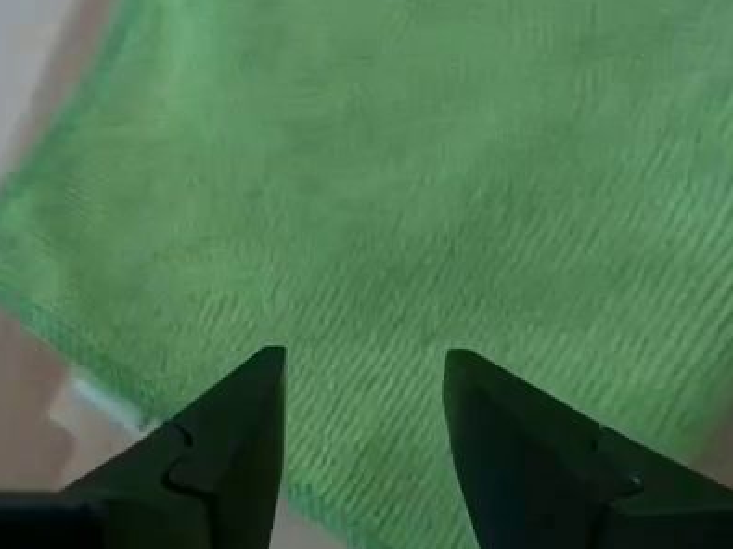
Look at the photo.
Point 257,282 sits 13.5 cm from the camera.
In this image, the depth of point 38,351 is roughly 14.5 cm.
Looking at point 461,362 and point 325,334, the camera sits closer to point 461,362.
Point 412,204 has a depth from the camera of 12.9 cm.
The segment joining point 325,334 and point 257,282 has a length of 2.0 cm.
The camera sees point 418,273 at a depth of 12.9 cm.
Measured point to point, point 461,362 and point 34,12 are 13.5 cm apart.
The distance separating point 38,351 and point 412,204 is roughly 9.9 cm.
